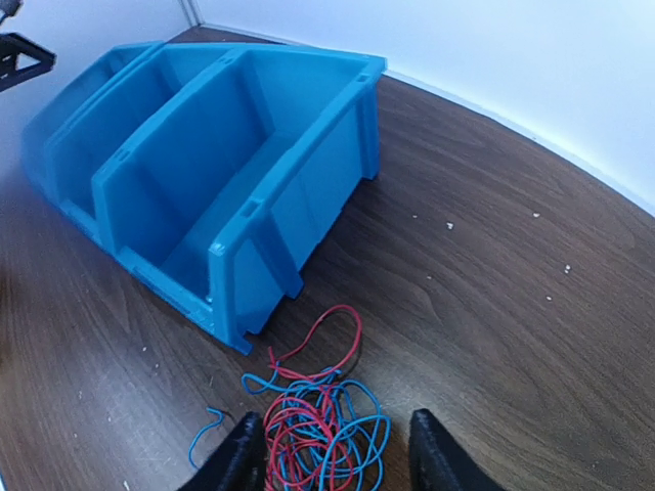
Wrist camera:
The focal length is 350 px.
How much further away from here is the spot at 79,98 than the spot at 411,283?
[1] 4.6 inches [2] 2.3 inches
Answer: [1] 4.6 inches
Guess how far the spot at 305,360 is from the lens.
[1] 9.8 inches [2] 6.5 inches [3] 14.6 inches [4] 4.4 inches
Answer: [1] 9.8 inches
what's the real distance the spot at 411,283 to the spot at 79,98
[1] 12.6 inches [2] 7.8 inches [3] 4.9 inches [4] 20.3 inches
Answer: [4] 20.3 inches
For this image, determine the depth of the spot at 443,435.
[1] 0.7 inches [2] 2.9 inches [3] 1.4 inches [4] 6.0 inches
Answer: [2] 2.9 inches
